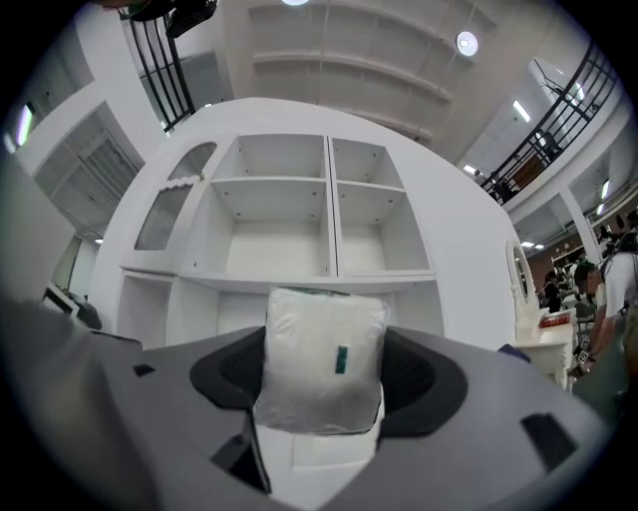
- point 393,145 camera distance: 1.065 metres
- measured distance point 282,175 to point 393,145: 1.027 metres
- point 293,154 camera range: 0.633 metres
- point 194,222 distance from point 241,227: 0.267 metres
